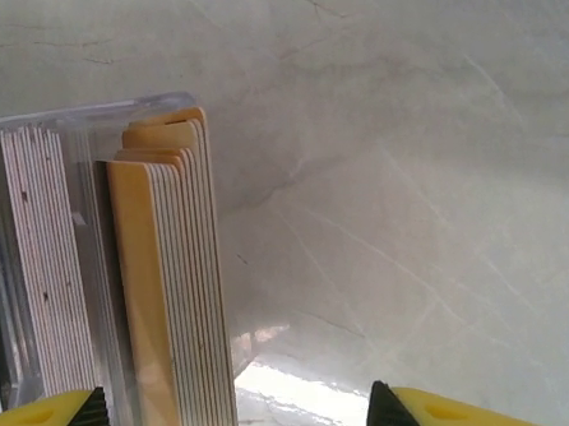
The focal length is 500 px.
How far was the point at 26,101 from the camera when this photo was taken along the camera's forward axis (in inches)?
6.59

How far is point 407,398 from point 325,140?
0.09m

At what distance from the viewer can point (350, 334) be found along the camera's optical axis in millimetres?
169

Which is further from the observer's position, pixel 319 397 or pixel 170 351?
pixel 319 397

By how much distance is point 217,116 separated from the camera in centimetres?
16.1

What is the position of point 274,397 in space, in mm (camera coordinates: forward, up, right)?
(176, -65, -4)

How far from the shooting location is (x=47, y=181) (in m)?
0.10

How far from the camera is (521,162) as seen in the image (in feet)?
0.50

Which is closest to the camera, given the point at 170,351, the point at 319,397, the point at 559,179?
the point at 170,351

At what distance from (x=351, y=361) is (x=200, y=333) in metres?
0.09

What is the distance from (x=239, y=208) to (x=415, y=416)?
0.10 m

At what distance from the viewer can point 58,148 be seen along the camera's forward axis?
102 millimetres

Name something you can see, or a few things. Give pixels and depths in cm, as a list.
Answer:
- gold cards [179, 341]: 9.3 cm

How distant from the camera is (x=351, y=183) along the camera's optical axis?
159 mm

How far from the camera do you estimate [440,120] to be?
15.3 cm

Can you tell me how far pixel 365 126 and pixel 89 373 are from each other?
4.09 inches

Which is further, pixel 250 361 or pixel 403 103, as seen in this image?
pixel 250 361

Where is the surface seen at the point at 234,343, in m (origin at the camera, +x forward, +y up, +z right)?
(0.174, -0.046, -0.018)
